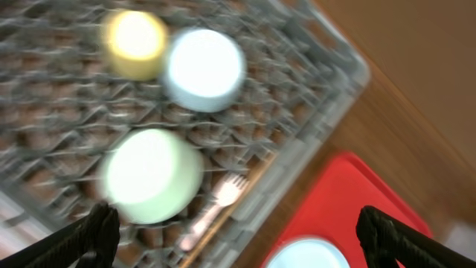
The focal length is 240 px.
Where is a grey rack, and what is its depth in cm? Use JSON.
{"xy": [73, 107], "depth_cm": 35.6}
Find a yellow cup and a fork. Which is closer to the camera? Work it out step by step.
Yellow cup: pixel (134, 33), depth: about 27.2 cm
Fork: pixel (230, 187), depth: about 33.8 cm
Comparison: 27.2 < 33.8
Closer to the camera: yellow cup
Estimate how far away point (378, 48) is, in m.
0.534
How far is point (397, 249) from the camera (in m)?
0.072
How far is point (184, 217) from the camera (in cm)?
37.2
